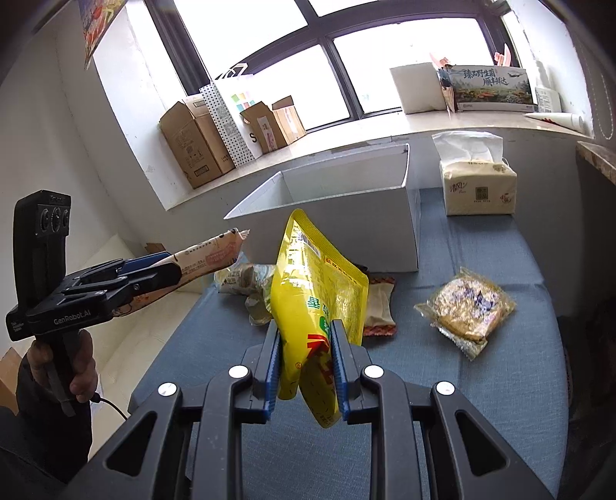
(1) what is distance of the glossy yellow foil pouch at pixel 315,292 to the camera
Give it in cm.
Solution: About 11.2 centimeters
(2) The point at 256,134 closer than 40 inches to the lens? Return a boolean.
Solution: True
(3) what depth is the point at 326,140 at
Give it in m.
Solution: About 0.600 meters
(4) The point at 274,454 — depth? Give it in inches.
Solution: About 6.8 inches
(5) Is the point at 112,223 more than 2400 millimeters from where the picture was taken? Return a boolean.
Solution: False
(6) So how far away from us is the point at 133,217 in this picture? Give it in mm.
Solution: About 1053 millimeters
